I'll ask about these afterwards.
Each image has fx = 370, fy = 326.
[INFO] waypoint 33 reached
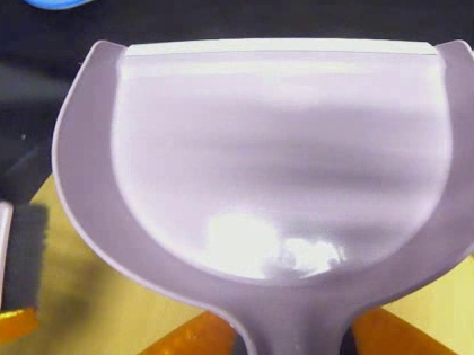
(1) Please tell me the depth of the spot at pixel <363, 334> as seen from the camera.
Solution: Approx. 0.106 meters.
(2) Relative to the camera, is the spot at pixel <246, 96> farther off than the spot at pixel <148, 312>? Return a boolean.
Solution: False
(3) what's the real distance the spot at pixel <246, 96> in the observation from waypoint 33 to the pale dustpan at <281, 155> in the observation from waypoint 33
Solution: Approx. 0.038 meters.
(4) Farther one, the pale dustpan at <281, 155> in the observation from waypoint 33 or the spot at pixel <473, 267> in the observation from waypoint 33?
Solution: The spot at pixel <473, 267> in the observation from waypoint 33.
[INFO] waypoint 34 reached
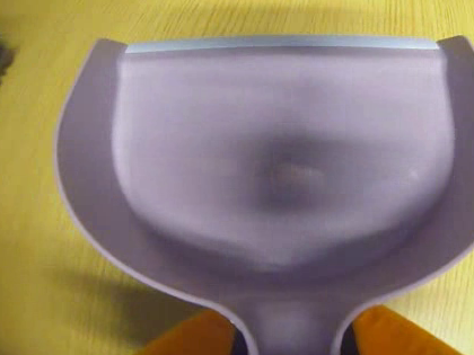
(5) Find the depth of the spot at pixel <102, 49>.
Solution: Approx. 0.168 meters.
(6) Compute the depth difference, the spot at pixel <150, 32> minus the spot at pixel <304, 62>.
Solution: Approx. 0.069 meters.
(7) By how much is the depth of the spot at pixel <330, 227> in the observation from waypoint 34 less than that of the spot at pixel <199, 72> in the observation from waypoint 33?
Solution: 0.029 meters.
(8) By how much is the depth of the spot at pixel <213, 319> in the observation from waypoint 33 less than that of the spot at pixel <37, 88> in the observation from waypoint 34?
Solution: 0.110 meters.
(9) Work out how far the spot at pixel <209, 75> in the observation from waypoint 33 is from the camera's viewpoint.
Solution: Approx. 0.179 meters.
